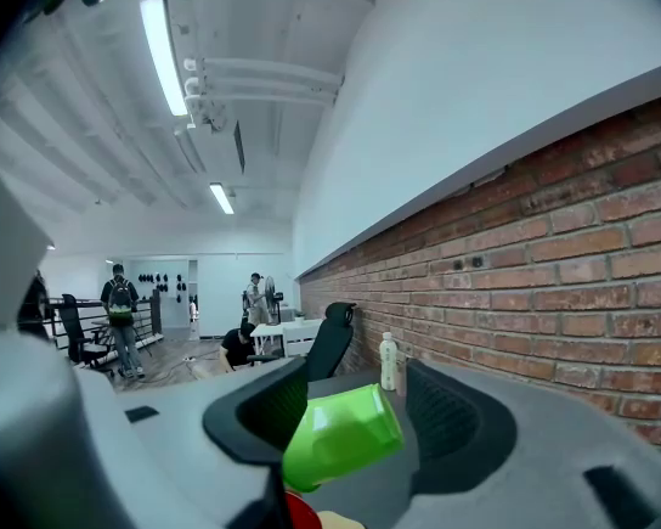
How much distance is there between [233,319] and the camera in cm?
443.3

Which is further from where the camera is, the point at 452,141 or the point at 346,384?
the point at 346,384

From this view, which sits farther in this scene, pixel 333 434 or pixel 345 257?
pixel 345 257

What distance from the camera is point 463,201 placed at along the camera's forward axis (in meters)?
0.484

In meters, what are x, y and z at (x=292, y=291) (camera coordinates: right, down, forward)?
(-1.034, 0.713, 4.882)

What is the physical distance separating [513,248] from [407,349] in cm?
62.3

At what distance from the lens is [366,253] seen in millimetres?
1167

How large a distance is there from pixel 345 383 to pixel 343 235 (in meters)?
0.853

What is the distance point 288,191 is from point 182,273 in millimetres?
3640

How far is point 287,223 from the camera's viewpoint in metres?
5.090

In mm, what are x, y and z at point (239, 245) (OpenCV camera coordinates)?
(-2431, -521, 4729)

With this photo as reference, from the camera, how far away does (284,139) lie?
7.474ft

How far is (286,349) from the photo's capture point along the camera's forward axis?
1445 millimetres

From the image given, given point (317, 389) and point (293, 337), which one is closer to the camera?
point (317, 389)

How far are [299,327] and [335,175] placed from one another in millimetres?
1276

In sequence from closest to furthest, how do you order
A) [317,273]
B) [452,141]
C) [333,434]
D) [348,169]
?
1. [333,434]
2. [452,141]
3. [348,169]
4. [317,273]

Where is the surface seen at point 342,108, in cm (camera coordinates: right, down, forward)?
(5.8, -123.0, 120.1)

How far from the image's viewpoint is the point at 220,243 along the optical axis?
4609 mm

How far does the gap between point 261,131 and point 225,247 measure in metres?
3.347

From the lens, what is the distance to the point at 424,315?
66.6 cm

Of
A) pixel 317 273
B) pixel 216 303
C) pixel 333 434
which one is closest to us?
pixel 333 434

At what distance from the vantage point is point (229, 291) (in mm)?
4511

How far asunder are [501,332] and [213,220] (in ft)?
19.014
